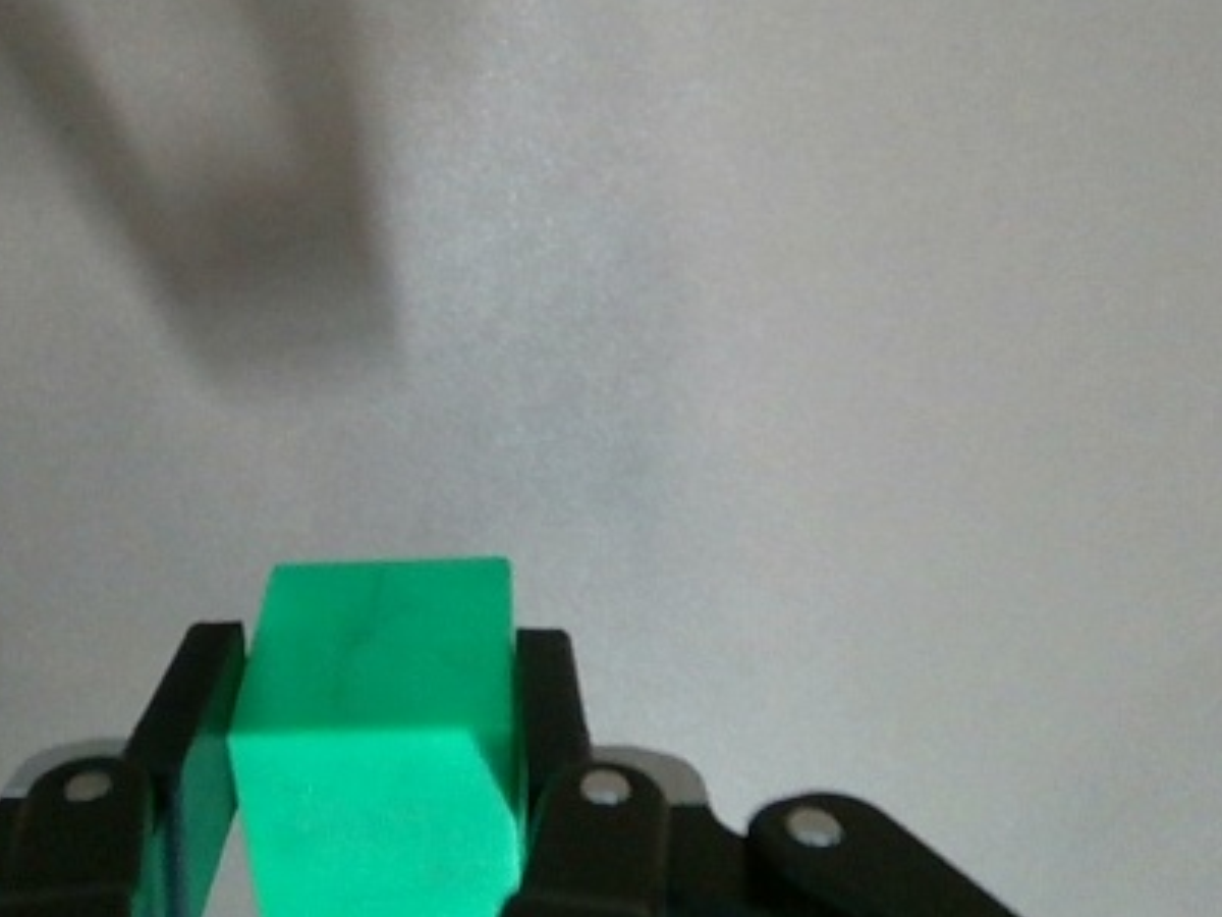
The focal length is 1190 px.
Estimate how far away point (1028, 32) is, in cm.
20.6
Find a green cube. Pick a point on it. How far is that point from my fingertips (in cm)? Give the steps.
Where the fingertips would meet: pixel (377, 745), depth ≈ 16.4 cm
Green cube: pixel (374, 747), depth ≈ 13.0 cm
Ahead = object depth - fingertip depth = 13.0 - 16.4 = -3.4 cm
Right of the fingertips ≈ 0.2 cm
Down from the fingertips ≈ -1.3 cm
Total distance = √(ahead² + right² + down²) = √((-3.4)² + 0.2² + (-1.3)²) = 3.6 cm
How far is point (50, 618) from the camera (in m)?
0.254
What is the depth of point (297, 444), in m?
0.237
